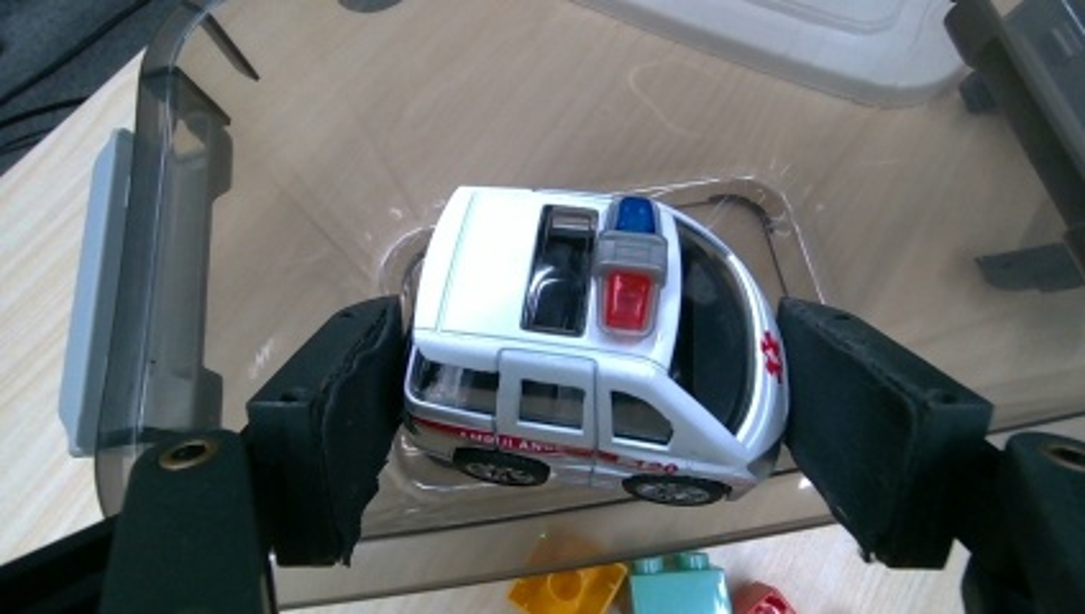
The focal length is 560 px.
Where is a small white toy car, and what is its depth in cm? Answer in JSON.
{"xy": [597, 369], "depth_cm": 8.0}
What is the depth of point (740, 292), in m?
0.091
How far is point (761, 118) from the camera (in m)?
0.282
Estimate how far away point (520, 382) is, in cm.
8.3
